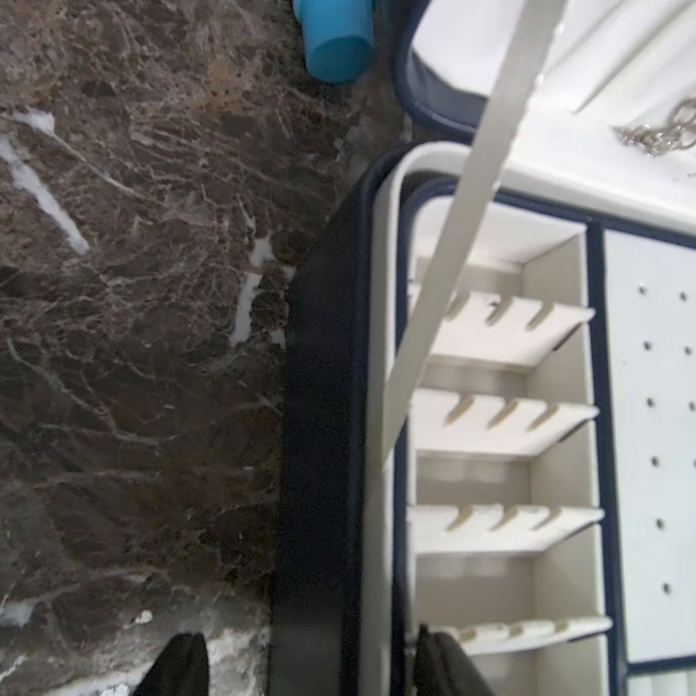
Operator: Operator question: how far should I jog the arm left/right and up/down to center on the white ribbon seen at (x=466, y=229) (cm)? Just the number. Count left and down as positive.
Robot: (-2.6, -7.4)
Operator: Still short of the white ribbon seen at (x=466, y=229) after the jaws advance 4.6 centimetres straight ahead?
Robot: no
